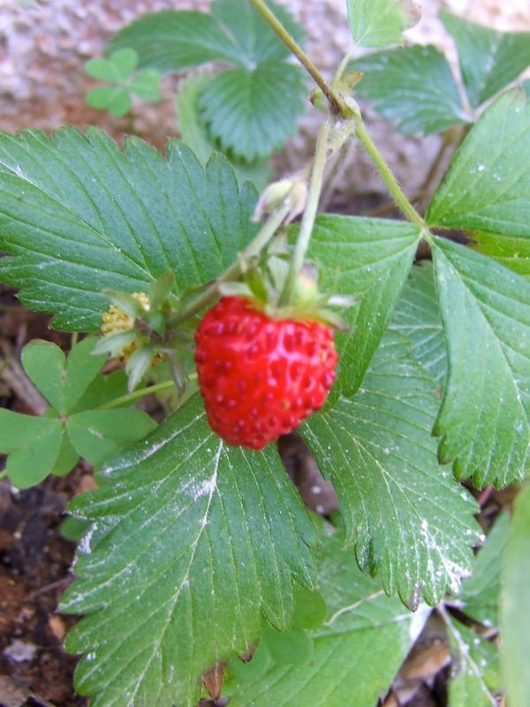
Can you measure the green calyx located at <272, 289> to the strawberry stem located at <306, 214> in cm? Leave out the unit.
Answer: 0.8
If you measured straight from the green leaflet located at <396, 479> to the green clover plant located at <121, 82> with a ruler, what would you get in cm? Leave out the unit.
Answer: 8.4
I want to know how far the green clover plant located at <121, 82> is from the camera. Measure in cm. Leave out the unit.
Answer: 17.6
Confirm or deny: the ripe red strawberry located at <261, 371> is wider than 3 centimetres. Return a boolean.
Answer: false
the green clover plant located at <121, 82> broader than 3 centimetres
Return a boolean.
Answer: false
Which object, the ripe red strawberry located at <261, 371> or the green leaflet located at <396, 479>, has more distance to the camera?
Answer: green leaflet
